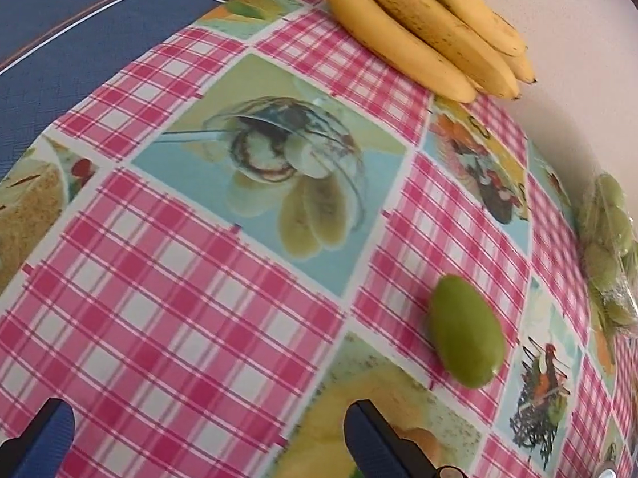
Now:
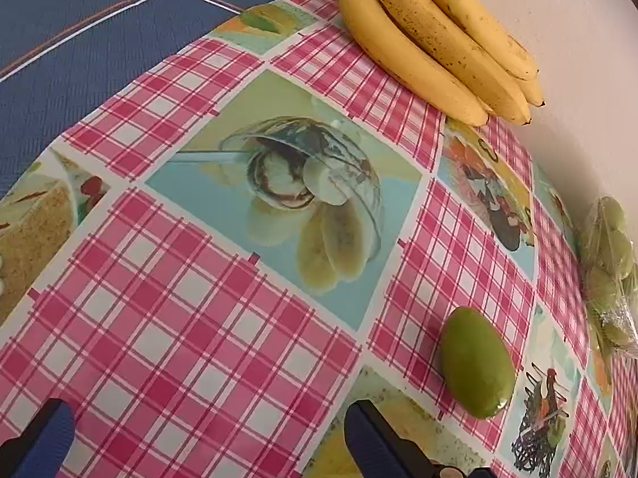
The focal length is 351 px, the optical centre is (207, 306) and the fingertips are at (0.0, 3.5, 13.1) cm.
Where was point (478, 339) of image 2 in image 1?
[469, 309]
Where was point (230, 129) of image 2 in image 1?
[213, 110]
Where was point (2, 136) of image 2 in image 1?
out of view
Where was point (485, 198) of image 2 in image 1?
[475, 172]
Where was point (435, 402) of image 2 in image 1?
[425, 372]
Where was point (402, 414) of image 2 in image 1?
[390, 382]
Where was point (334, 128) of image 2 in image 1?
[316, 106]
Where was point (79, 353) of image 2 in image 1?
[69, 322]
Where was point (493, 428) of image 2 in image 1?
[489, 401]
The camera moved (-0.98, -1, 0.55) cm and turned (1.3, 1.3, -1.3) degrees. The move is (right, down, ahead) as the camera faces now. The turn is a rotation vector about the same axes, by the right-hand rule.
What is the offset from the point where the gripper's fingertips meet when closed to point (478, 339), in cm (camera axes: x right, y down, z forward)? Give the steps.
Match in image 1: (469, 309)
Lens distortion: too large to triangulate
Depth ≈ 12.3 cm
Right of the camera ≈ 12.2 cm
Down from the camera ≈ 1.5 cm
Offset = (right, down, depth) - fingertips = (12.2, 1.5, 12.3) - (0.0, 3.5, 13.1) = (12.2, -2.0, -0.8) cm
Is that point where the fingertips would close? no
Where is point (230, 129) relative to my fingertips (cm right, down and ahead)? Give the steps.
Match in image 1: (213, 110)
Lens distortion: large, but it has little effect on this depth
Without the rotation = (213, 110) rotated by (-1.3, -1.3, 1.3) degrees = (209, 120)
Parallax in x = 209 - 230 = -21 px
Pixels from centre = 209 - 207 = 2 px
Depth = (focal length * move right - pixels from centre * move ahead) / parallax = (351 * (-0.98) - 2 * 0.55) / (-21) = (-343.98 - 1.1) / (-21) = -345.08 / (-21) = 16.4 cm
Right of the camera ≈ 1.2 cm
Down from the camera ≈ -9.1 cm
Offset = (right, down, depth) - fingertips = (1.2, -9.1, 16.4) - (0.0, 3.5, 13.1) = (1.2, -12.6, 3.3) cm
Is that point where the fingertips would close? no
